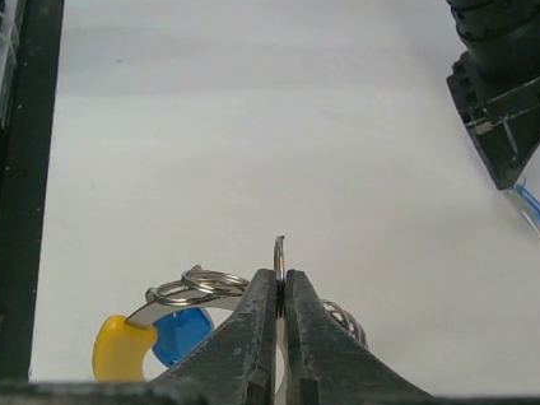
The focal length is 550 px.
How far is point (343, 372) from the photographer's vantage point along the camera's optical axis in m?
0.08

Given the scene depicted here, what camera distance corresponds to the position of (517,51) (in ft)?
1.08

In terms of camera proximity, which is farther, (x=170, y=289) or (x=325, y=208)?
(x=325, y=208)

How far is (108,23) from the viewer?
0.52m

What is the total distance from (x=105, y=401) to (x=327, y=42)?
55.1 cm

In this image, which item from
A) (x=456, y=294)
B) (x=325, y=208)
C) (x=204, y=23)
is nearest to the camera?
(x=456, y=294)

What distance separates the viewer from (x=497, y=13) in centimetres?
31.9

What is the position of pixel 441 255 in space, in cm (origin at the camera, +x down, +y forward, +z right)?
(3.9, 40.0, 12.7)

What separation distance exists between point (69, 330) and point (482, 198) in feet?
1.07

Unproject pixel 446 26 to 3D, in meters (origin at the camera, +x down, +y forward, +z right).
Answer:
(-0.196, 0.607, 0.196)

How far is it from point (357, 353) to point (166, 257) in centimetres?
28.9

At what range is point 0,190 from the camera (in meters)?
0.39

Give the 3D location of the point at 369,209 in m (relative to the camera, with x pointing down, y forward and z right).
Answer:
(0.006, 0.419, 0.077)

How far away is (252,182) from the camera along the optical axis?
16.48 inches

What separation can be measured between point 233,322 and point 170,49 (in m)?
0.44

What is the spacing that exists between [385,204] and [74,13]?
0.34 meters

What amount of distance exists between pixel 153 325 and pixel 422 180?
0.33 metres

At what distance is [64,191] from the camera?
38.8 centimetres

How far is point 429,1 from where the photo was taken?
637 millimetres

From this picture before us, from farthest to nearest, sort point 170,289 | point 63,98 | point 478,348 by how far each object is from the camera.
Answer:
point 63,98
point 478,348
point 170,289

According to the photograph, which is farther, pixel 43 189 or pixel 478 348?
pixel 43 189

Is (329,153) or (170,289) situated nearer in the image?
(170,289)

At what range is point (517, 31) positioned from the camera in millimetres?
322
